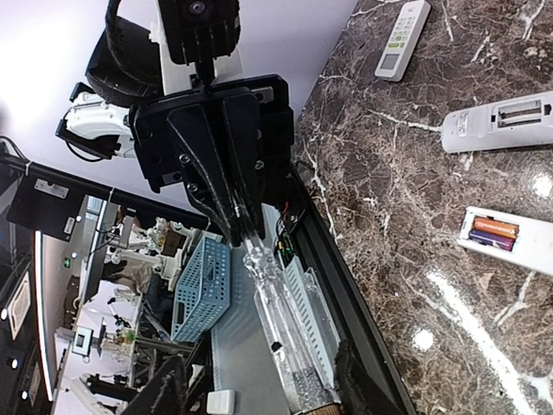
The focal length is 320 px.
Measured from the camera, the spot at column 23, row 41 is 52.6 centimeters away.
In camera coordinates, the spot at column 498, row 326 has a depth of 20.4 centimeters.
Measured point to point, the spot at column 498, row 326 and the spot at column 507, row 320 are 0.9 centimeters apart.
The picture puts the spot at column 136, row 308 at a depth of 322.3 centimeters.
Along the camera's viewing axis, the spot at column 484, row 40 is 27.9 centimeters out.
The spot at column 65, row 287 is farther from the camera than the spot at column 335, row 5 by 394.4 centimeters.
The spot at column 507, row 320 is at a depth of 19.9 centimeters.
